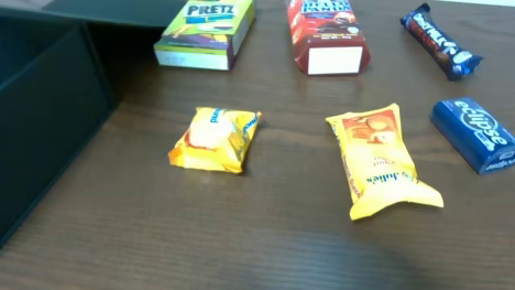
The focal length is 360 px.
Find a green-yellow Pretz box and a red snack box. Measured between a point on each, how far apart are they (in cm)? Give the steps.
Green-yellow Pretz box: pixel (200, 42), depth ~ 37.2 cm
Red snack box: pixel (332, 53), depth ~ 36.4 cm
Difference in the image plane ~ 13.8 cm
Depth difference = 37.2 - 36.4 = 0.8 cm
Straight-line distance = sqrt(difference in the image plane**2 + depth difference**2) = sqrt(13.8**2 + 0.8**2) = 13.8 cm
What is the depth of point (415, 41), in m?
0.442
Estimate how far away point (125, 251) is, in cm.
24.2
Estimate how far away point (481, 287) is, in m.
0.233
